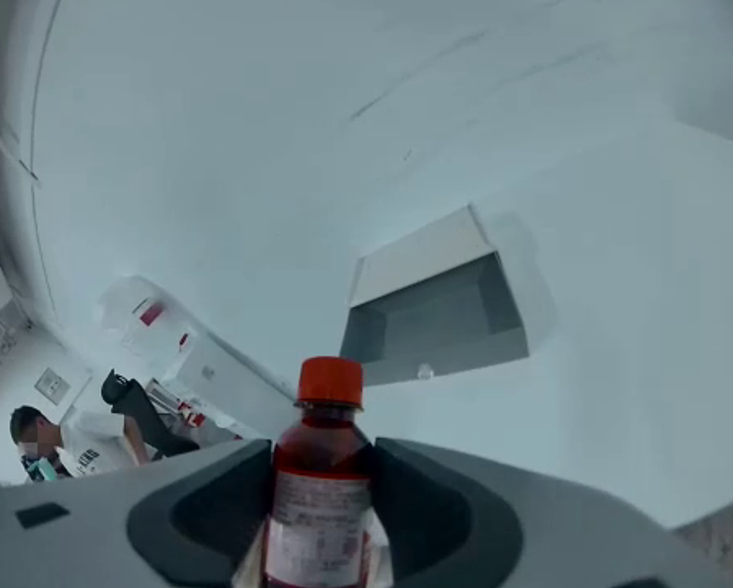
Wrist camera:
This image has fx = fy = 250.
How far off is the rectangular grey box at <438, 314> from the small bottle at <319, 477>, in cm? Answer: approx. 30.8 centimetres
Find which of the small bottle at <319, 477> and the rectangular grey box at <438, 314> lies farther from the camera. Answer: the rectangular grey box
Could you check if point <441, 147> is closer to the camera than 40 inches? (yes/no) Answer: yes
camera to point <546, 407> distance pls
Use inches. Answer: approx. 7.6 inches
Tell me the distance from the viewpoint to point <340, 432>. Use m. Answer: approx. 0.091 metres
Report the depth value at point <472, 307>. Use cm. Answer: approx. 32.5 centimetres
